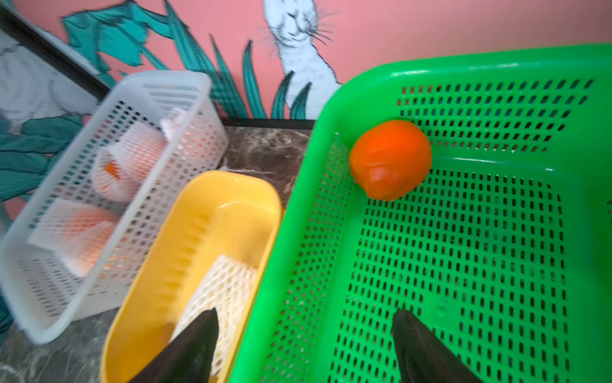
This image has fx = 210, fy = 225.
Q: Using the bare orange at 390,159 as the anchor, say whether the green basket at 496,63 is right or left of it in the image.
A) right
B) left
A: A
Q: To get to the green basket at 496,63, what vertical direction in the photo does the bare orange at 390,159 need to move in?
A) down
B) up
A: B
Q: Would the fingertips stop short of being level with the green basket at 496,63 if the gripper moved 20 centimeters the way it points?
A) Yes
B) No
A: B
